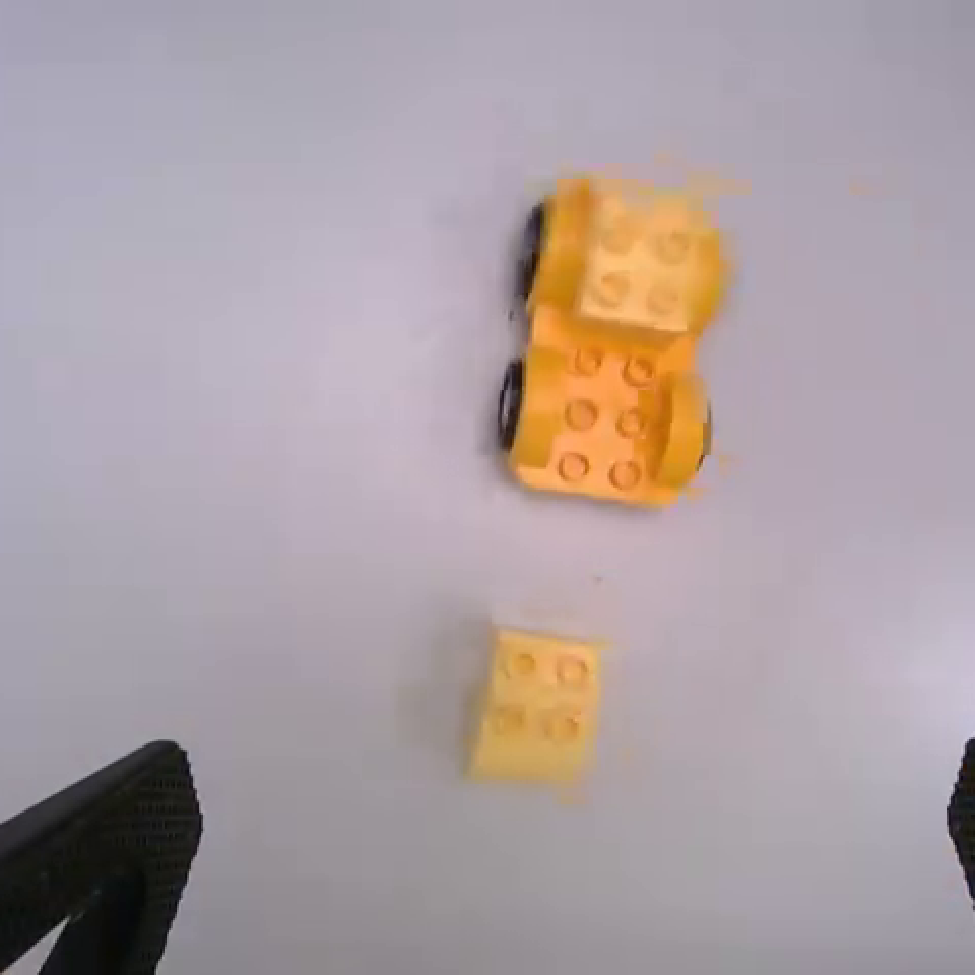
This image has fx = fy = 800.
Grasp planning: width of the loose yellow block seen at [541, 707]? Use inches.
1.5
camera to the wheeled car seen at [608, 388] distance pls
Use inches.
9.4
Along the viewing direction, how far away is the loose yellow block seen at [541, 707]? Use inches.
9.1
how far away is the wheeled car seen at [608, 388] from the loose yellow block seen at [541, 707]
Use inches.
3.8
